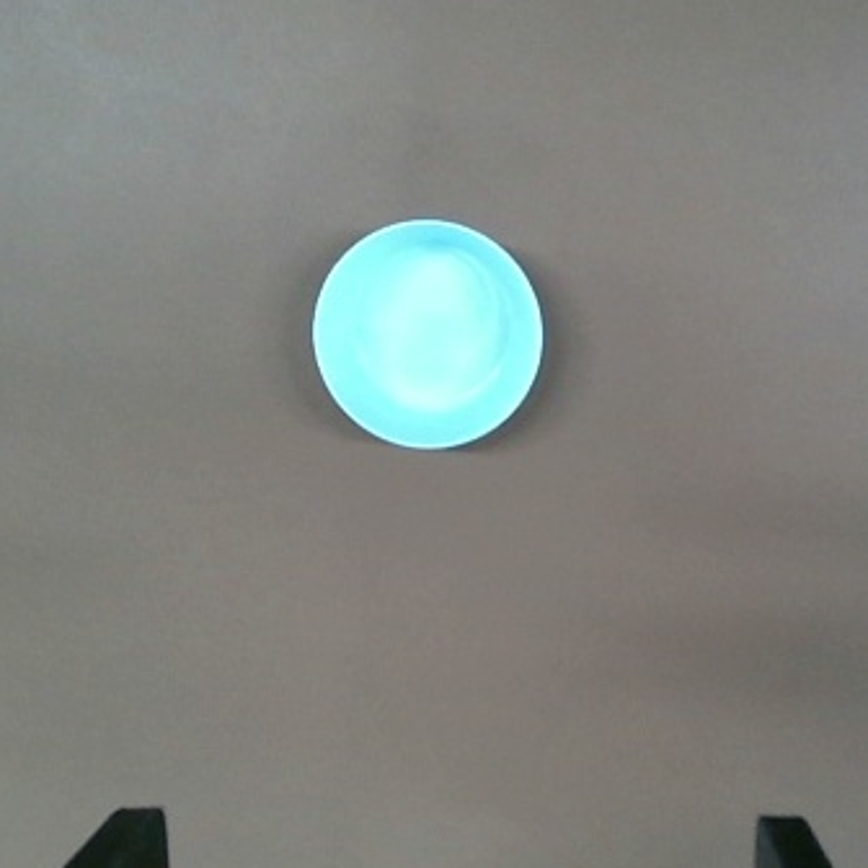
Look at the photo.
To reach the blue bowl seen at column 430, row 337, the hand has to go left.
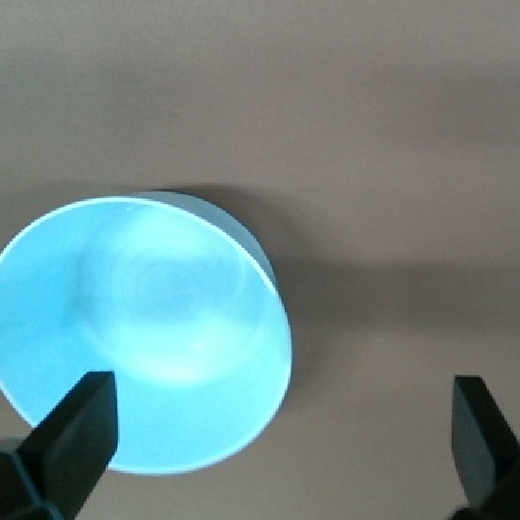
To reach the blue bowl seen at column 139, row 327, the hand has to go left.
